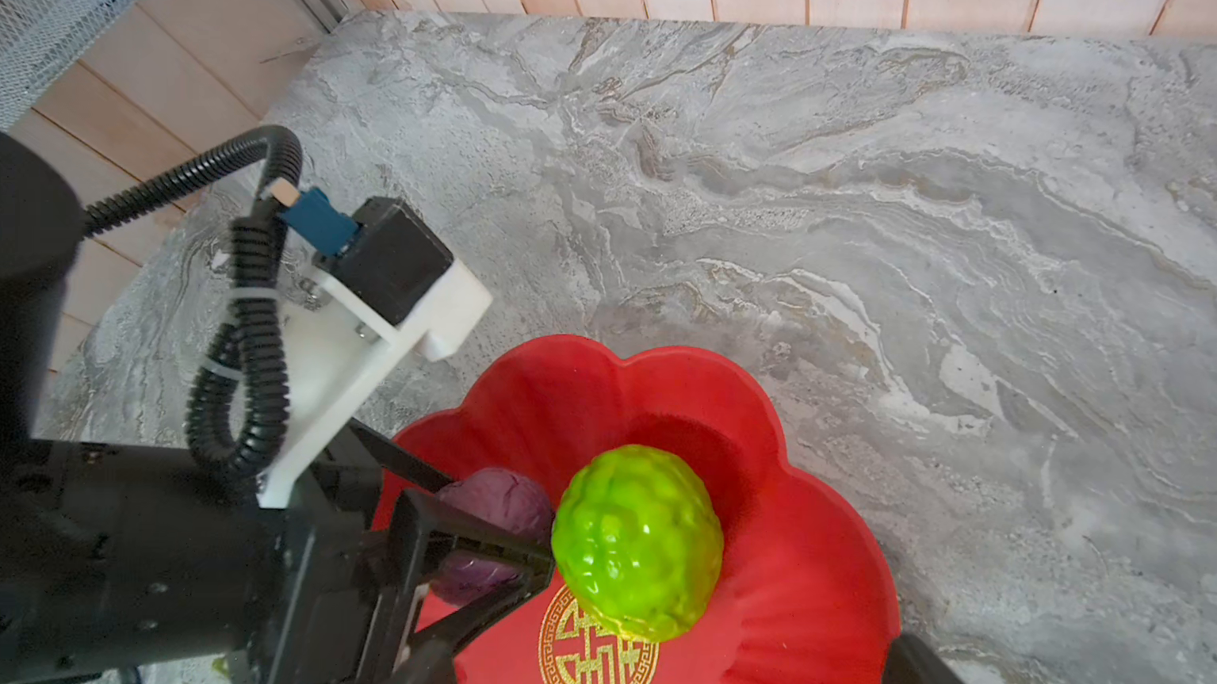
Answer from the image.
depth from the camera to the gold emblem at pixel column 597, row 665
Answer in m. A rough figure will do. 0.24m
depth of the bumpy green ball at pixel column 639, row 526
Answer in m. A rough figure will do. 0.19m
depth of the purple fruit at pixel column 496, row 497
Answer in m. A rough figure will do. 0.24m
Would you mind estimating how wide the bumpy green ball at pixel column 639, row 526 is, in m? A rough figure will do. 0.07m
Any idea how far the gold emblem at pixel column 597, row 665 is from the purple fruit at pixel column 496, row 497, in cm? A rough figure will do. 9cm
